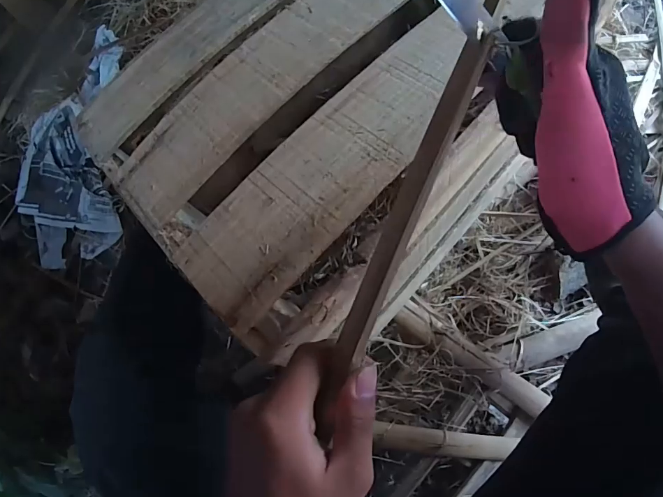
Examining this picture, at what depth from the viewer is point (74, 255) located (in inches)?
30.92

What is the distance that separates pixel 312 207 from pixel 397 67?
0.146 meters

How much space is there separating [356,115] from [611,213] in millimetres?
221

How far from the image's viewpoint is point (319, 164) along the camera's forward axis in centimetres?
32.9

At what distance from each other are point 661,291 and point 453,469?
0.562 m

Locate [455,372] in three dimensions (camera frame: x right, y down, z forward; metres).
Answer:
(0.180, 0.186, 0.602)

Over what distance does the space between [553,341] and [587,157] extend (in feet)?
1.814

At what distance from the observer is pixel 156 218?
346 mm

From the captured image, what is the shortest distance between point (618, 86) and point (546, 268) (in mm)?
595

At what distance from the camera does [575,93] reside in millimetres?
157

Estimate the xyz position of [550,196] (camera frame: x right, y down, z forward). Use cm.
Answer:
(11.3, -2.7, 20.1)

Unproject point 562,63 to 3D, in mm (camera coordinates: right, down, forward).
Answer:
(99, -82, 154)

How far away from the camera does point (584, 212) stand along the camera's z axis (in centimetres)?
18.4

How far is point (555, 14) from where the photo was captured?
15.0 centimetres

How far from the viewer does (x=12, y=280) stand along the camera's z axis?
2.663 ft

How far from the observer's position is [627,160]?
168 mm

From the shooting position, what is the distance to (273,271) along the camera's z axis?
30.8 cm
